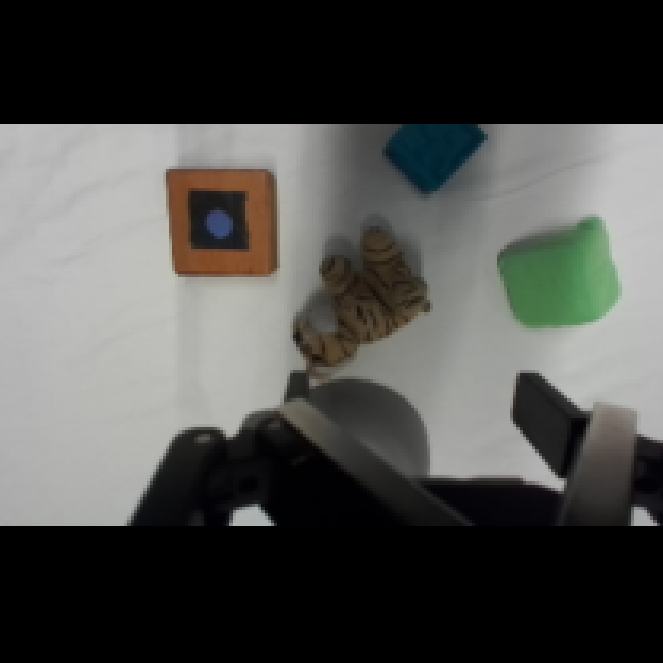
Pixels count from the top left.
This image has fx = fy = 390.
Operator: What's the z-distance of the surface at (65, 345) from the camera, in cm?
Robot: approximately 40.9 centimeters
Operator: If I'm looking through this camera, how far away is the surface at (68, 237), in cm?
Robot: approximately 38.0 centimeters
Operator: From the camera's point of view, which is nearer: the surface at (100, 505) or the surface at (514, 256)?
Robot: the surface at (514, 256)
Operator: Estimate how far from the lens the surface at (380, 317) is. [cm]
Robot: approximately 32.2 centimeters
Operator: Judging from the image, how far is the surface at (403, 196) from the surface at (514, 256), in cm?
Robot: approximately 11.9 centimeters
